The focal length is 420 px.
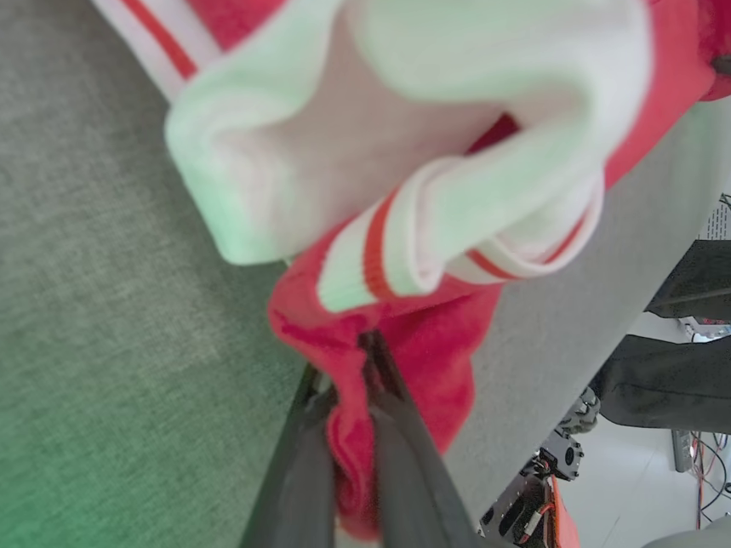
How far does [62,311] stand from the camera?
79 millimetres

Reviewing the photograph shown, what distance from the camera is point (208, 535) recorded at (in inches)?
3.81

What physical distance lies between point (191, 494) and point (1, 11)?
0.347ft

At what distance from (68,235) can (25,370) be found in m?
0.03

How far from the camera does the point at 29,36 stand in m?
0.07

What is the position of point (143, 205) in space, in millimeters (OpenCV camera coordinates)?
(-46, -14, 86)

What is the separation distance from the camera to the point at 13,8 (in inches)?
2.91

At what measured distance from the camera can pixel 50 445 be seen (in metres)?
0.08

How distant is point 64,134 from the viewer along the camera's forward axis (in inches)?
3.10

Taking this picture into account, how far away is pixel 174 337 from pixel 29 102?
0.05 metres

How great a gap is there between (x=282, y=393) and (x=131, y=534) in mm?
43

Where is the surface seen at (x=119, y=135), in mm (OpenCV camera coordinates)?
(-50, -28, 84)

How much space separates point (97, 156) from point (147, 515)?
0.08 m

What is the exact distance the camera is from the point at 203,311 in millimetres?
93

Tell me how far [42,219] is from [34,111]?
0.02 meters

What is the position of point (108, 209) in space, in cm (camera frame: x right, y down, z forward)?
(-5.2, -1.3, 8.3)

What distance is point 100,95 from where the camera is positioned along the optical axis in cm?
8.2

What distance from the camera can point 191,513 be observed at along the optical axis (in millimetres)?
95
